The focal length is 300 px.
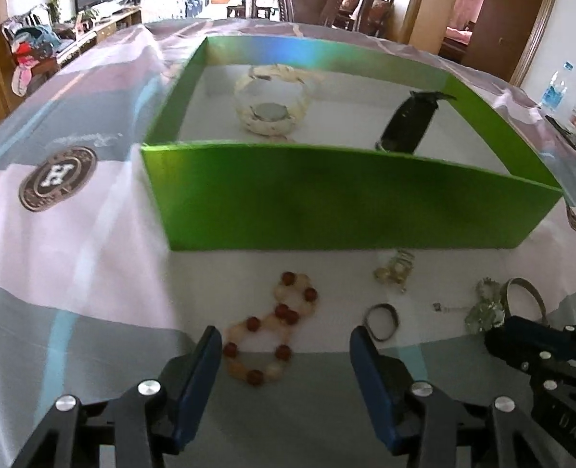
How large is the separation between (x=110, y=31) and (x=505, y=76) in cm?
460.8

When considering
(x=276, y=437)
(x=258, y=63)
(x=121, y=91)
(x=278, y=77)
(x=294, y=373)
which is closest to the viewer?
(x=276, y=437)

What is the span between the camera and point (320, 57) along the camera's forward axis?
265mm

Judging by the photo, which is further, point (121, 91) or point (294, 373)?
point (121, 91)

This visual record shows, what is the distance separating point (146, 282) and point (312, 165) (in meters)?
0.11

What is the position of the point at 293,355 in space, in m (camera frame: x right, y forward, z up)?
(0.003, 0.136, -0.059)

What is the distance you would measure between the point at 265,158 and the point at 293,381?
10.2cm

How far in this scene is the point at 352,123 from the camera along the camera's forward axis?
28.1cm

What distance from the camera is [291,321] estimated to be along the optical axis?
0.15m

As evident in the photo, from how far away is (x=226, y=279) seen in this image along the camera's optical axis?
0.517ft

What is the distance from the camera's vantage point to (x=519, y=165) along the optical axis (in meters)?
0.20

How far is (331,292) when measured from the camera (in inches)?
6.36

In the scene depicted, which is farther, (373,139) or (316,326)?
(373,139)

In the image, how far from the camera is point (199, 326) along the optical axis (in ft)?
0.46

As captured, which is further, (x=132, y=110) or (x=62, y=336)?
(x=132, y=110)

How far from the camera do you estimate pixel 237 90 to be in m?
0.21

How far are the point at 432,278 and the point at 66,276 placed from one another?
0.23 m

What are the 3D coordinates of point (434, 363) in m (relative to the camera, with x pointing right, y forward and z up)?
(0.083, 0.140, -0.071)

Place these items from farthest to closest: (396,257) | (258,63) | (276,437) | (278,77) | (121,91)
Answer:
(121,91), (258,63), (278,77), (396,257), (276,437)

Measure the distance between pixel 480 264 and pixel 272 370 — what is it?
170 millimetres

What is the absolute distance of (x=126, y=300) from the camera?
142 mm

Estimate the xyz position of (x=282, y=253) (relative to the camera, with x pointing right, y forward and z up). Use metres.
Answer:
(-0.003, 0.173, -0.011)

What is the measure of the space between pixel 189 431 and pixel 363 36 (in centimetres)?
83.0
